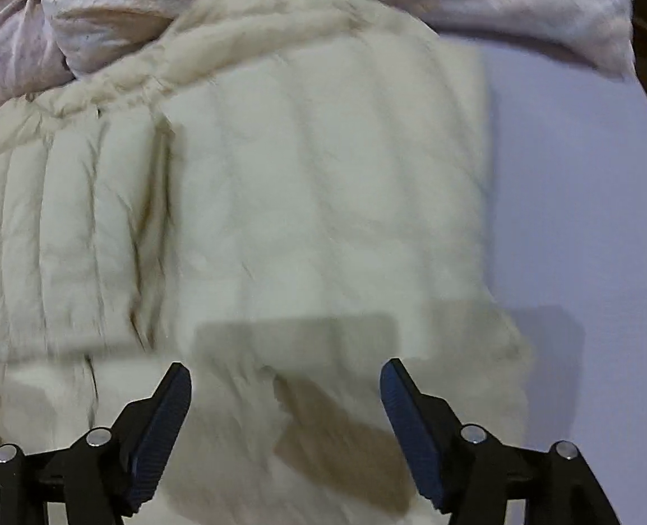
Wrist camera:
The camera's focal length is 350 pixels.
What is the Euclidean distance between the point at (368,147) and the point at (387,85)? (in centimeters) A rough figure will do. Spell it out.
Three centimetres
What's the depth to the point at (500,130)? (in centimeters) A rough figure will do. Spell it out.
Sixteen centimetres
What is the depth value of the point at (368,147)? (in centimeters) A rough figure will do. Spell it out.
Fifteen centimetres
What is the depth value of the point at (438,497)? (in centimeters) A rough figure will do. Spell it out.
Six centimetres
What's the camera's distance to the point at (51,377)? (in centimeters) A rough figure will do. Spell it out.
Fourteen centimetres
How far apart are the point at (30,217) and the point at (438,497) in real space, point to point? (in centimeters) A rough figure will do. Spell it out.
Twenty-four centimetres
